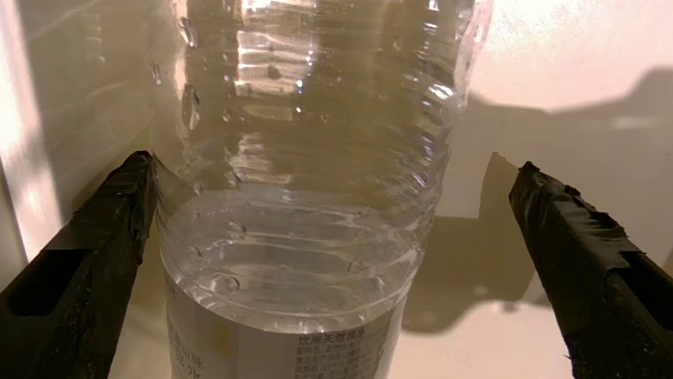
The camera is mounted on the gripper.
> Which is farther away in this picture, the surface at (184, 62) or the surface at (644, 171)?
The surface at (644, 171)
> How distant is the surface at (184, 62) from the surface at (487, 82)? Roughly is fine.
Approx. 0.08 metres
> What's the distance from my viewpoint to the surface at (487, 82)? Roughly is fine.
Approx. 0.14 metres
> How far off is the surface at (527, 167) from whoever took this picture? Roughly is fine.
Approx. 0.14 metres
